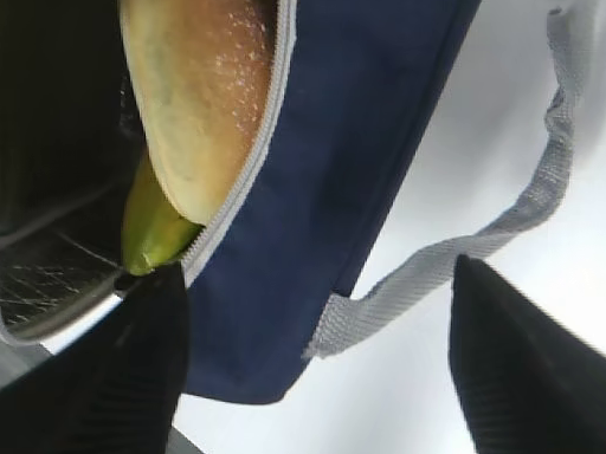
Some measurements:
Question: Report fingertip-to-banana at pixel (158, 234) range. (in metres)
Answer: 0.13 m

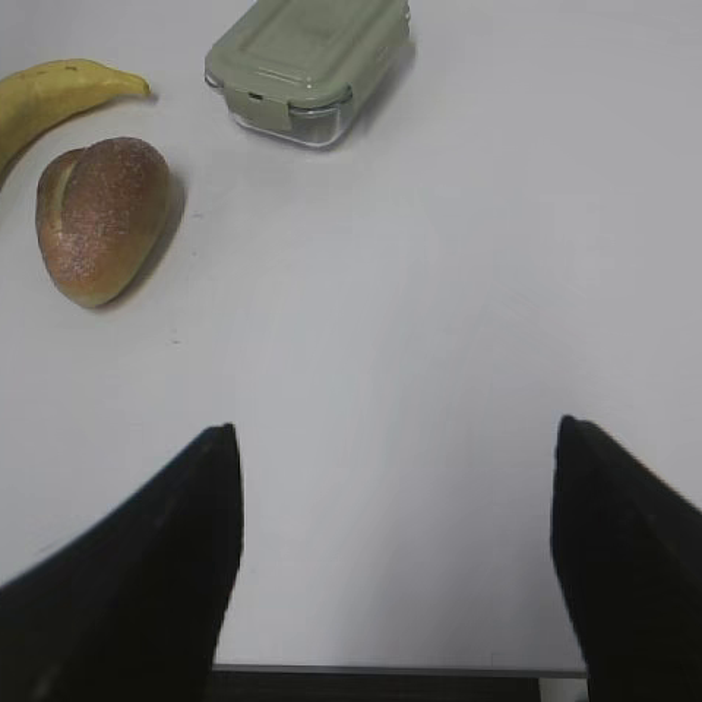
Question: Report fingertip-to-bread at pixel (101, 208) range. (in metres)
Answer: 0.32 m

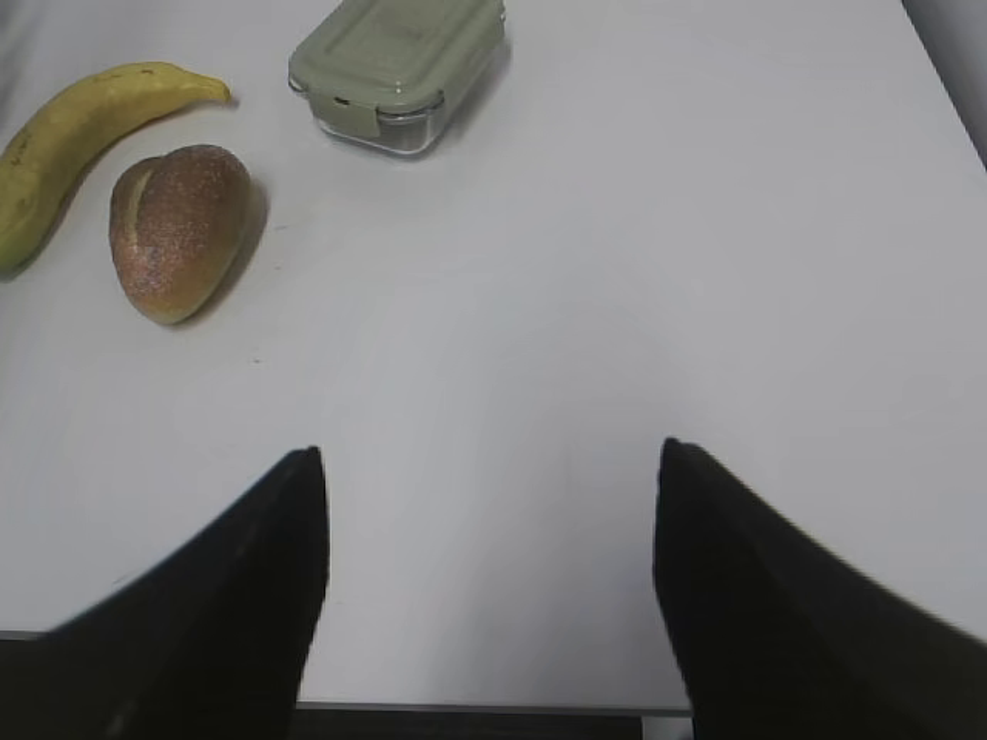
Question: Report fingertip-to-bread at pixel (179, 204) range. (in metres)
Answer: 0.32 m

